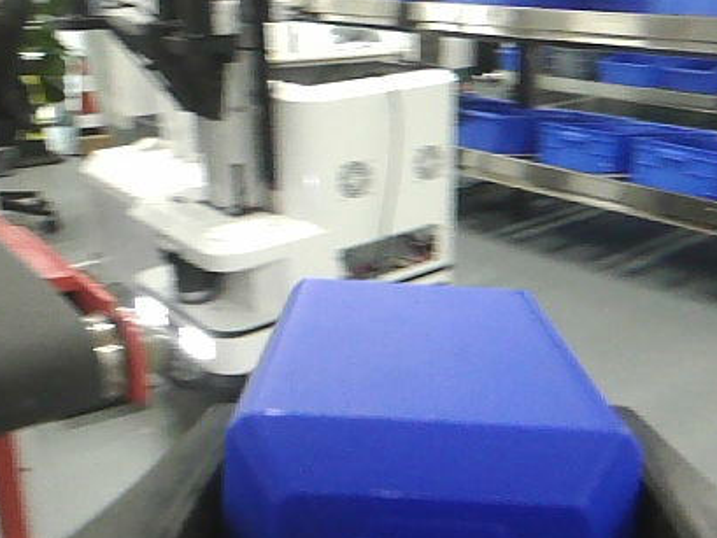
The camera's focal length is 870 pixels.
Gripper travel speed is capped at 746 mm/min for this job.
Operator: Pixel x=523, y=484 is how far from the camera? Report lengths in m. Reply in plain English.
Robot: The distance from the camera to pixel x=523, y=484 is 0.1 metres.
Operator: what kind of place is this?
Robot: It looks like an indoor workshop or warehouse area with a grey floor and metal shelving.
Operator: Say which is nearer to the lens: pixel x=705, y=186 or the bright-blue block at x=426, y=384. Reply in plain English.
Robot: Weighing pixel x=705, y=186 against the bright-blue block at x=426, y=384 for camera distance, the nearer is the bright-blue block at x=426, y=384.
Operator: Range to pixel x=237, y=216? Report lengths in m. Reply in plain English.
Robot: The picture puts pixel x=237, y=216 at a depth of 2.1 metres.
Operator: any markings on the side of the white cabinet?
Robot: two round, vent-like grilles
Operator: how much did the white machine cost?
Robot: can't tell from the photo
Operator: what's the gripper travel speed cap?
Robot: The cap is 746 mm/min.
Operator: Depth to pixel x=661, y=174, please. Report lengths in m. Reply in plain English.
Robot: From where the picture was taken, pixel x=661, y=174 is about 2.8 metres away.
